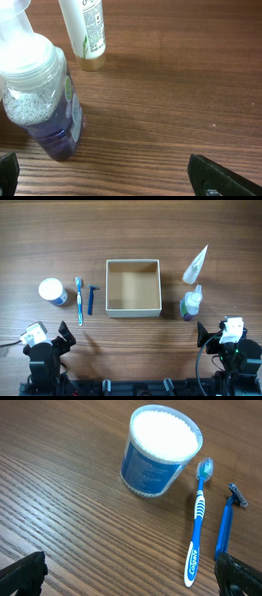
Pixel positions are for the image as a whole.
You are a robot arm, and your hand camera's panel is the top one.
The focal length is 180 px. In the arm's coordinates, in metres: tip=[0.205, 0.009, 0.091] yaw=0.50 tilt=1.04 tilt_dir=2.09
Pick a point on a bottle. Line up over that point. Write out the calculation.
Bottle: pixel (44, 98)
Spot straight below the gripper: (111, 190)
Gap right in the image ~ -0.046 m
Gap up in the image ~ 0.047 m
Image right, in the arm's axes = (cos(yaw), sin(yaw)) = (cos(0.50), sin(0.50)) = (0.878, 0.479)
Image up, in the arm's axes = (-sin(yaw), cos(yaw)) = (-0.479, 0.878)
Move = gap right * image right + gap up * image up = -0.046 * (0.878, 0.479) + 0.047 * (-0.479, 0.878) = (-0.063, 0.019) m
New position = tip + move = (0.205, 0.009) + (-0.063, 0.019) = (0.142, 0.028) m
Length of the move = sqrt((-0.063)**2 + 0.019**2) = 0.066 m
Lined up to begin with (within 0.02 m)? 0.066 >= 0.02, so no
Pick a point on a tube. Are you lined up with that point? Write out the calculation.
Tube: pixel (83, 32)
Spot straight below the gripper: (111, 190)
Gap right in the image ~ -0.033 m
Gap up in the image ~ 0.169 m
Image right, in the arm's axes = (cos(yaw), sin(yaw)) = (cos(0.50), sin(0.50)) = (0.878, 0.479)
Image up, in the arm's axes = (-sin(yaw), cos(yaw)) = (-0.479, 0.878)
Move = gap right * image right + gap up * image up = -0.033 * (0.878, 0.479) + 0.169 * (-0.479, 0.878) = (-0.110, 0.133) m
New position = tip + move = (0.205, 0.009) + (-0.110, 0.133) = (0.095, 0.142) m
Length of the move = sqrt((-0.110)**2 + 0.133**2) = 0.173 m
Lined up (within 0.02 m)? 0.173 >= 0.02, so no
